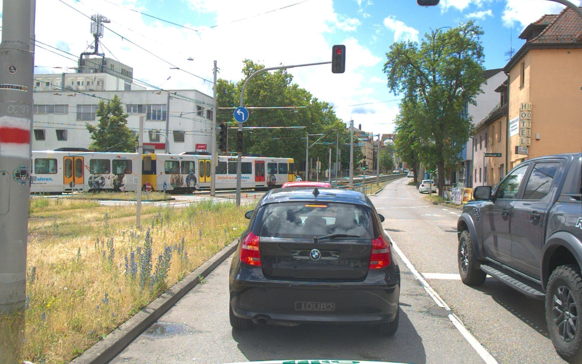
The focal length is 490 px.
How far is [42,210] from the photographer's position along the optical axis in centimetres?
2042

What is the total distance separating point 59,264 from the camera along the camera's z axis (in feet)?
25.0

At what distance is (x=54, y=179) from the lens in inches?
1486

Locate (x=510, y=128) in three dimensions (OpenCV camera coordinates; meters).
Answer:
(13.72, -3.11, 31.30)

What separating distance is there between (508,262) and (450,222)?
499 inches

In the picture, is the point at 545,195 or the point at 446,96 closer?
the point at 545,195

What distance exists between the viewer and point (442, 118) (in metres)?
36.4

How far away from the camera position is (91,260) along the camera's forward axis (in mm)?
7744

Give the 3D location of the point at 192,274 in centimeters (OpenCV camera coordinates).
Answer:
(-154, 135, 730)

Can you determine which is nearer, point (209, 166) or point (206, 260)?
point (206, 260)

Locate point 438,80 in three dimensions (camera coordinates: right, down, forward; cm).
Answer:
(1089, -713, 3726)

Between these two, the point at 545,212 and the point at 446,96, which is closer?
the point at 545,212

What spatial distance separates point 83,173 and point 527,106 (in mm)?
32128

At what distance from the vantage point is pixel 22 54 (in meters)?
4.78

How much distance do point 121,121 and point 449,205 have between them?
45.8m

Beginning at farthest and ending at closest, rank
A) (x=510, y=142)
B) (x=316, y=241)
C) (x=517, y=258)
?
1. (x=510, y=142)
2. (x=517, y=258)
3. (x=316, y=241)

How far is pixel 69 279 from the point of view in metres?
6.16

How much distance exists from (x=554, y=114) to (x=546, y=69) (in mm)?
2360

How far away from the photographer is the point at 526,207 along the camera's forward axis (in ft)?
18.8

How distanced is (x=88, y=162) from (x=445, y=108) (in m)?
28.0

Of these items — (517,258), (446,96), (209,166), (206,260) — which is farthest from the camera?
(209,166)

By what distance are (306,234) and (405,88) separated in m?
37.4

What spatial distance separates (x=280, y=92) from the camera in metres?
77.8
